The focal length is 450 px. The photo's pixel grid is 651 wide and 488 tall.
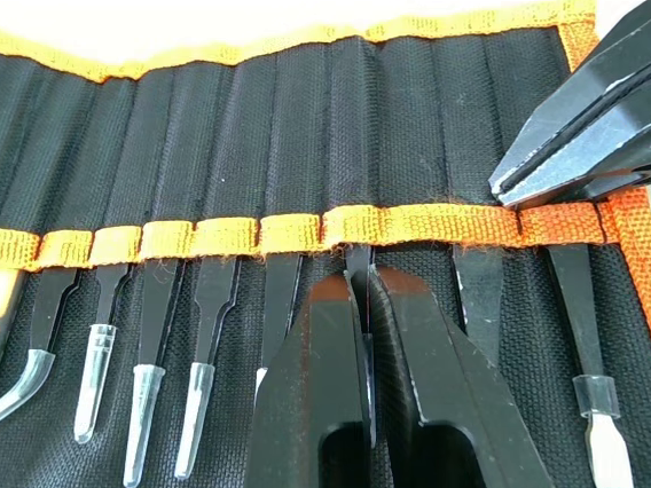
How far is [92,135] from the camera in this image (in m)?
0.139

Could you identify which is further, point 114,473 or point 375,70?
point 375,70

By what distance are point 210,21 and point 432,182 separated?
0.323 feet

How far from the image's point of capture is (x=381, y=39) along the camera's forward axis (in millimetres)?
139

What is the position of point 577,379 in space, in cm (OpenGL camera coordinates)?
(5.2, -2.8, -9.3)

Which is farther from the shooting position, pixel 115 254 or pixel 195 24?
pixel 195 24

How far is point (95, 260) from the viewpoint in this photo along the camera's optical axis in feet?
0.387

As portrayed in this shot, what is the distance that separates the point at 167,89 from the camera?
14.2cm

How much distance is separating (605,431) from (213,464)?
8.0cm

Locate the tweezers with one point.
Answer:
(368, 366)

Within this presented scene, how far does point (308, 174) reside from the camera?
0.392 feet

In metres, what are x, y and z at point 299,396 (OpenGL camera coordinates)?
(-0.004, -0.021, -0.062)

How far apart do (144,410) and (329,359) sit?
0.058 meters

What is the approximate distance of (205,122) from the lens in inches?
5.25

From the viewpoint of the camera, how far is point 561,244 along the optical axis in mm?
104

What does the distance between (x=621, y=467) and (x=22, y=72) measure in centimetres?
19.1

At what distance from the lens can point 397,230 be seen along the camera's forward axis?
0.111 m
